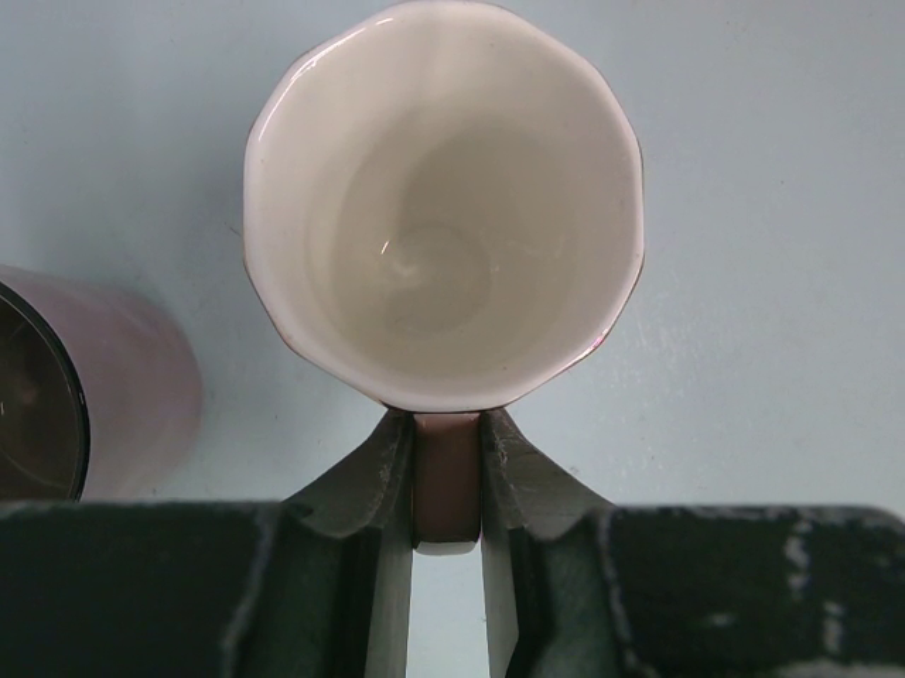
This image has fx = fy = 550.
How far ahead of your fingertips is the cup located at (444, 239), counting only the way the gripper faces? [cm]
8.1 cm

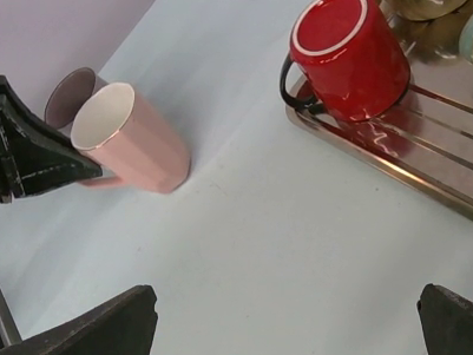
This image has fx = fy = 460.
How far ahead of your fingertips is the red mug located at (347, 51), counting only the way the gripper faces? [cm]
27.6 cm

